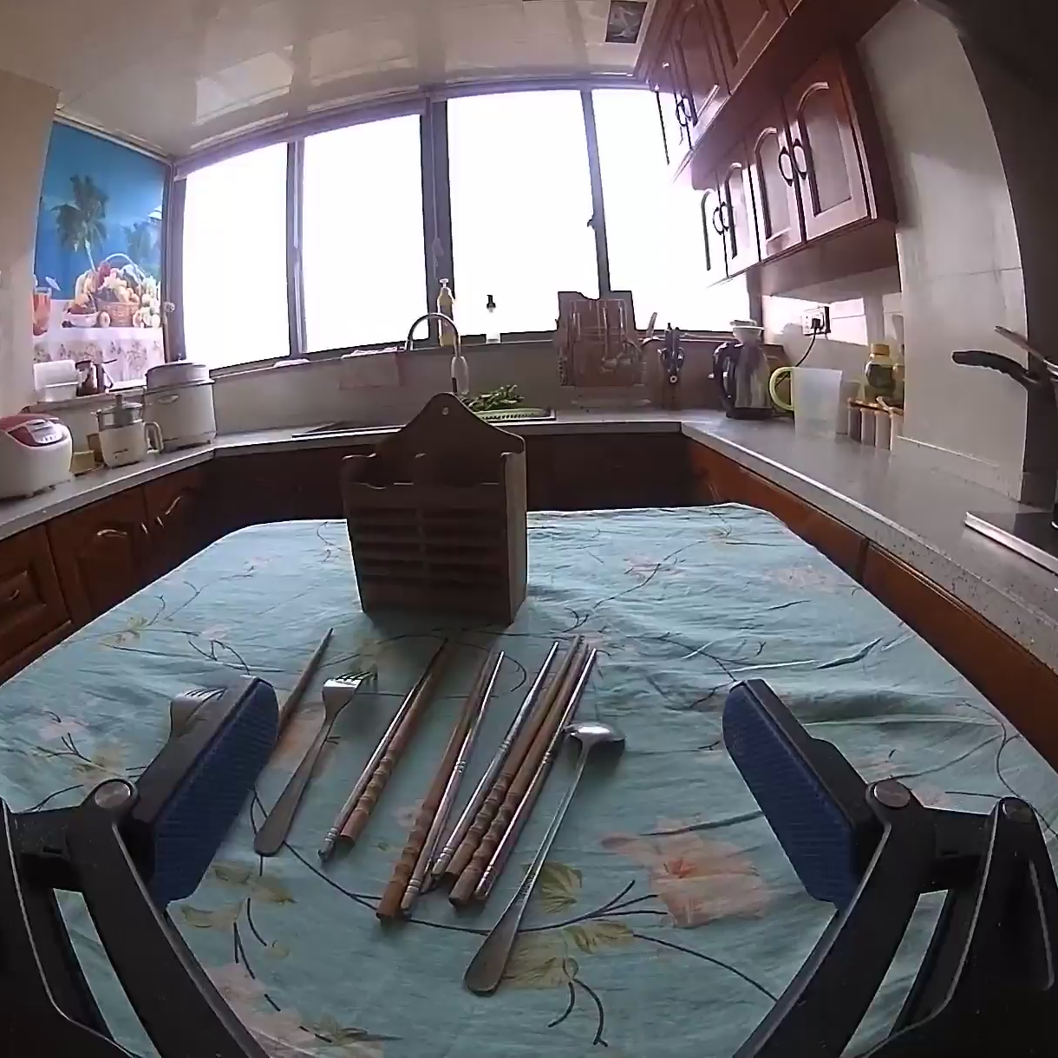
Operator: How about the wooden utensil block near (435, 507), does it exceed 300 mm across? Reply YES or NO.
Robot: NO
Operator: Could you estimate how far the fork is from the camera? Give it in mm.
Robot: 303
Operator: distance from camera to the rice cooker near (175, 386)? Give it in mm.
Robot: 1433
